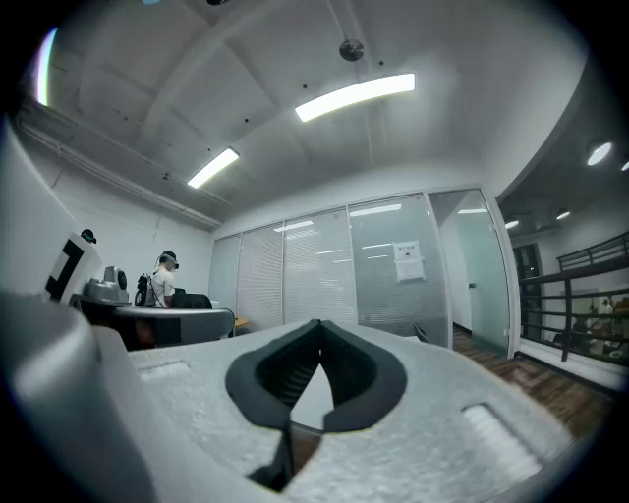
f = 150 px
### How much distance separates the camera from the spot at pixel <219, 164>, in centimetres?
The camera is 183.5 centimetres from the spot at pixel <219, 164>.

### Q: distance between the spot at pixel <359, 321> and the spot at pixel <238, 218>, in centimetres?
~328.3 centimetres

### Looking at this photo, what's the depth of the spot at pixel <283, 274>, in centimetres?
Roughly 240.1 centimetres.

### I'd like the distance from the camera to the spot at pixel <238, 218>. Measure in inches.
About 128.8 inches from the camera.

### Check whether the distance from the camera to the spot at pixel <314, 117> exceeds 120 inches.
Nope.

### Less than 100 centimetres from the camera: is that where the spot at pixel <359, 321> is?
Nope.

